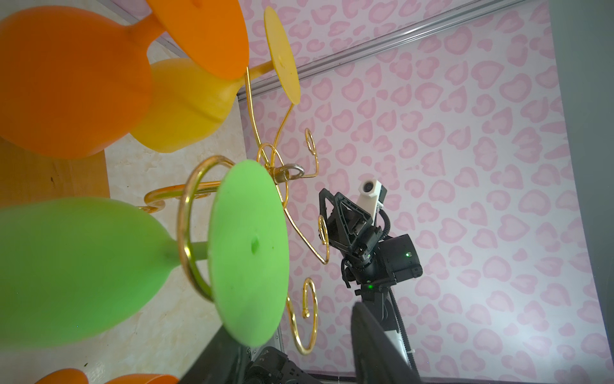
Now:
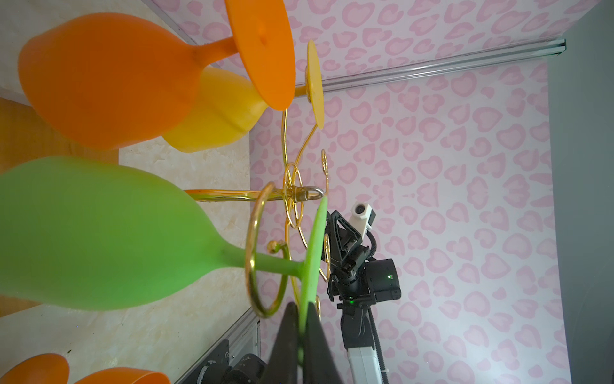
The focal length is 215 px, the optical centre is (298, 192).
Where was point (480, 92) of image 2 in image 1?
[477, 47]
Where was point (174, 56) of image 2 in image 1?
[111, 41]
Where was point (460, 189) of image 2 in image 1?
[467, 153]
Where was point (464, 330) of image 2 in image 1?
[486, 297]
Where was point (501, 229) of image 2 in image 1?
[514, 188]
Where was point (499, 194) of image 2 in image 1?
[509, 152]
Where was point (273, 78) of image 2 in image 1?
[215, 44]
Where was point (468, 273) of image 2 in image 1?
[484, 238]
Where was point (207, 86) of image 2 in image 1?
[170, 78]
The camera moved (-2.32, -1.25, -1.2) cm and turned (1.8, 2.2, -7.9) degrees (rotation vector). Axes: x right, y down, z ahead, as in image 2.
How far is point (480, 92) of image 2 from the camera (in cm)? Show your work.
Same point in image 1: (477, 47)
Lens distortion: small, but non-square pixels can throw off triangulation
Estimated depth ~ 66.4 cm
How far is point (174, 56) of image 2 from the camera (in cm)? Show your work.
Same point in image 1: (111, 41)
Lens distortion: small, but non-square pixels can throw off triangulation
Estimated depth ~ 13.4 cm
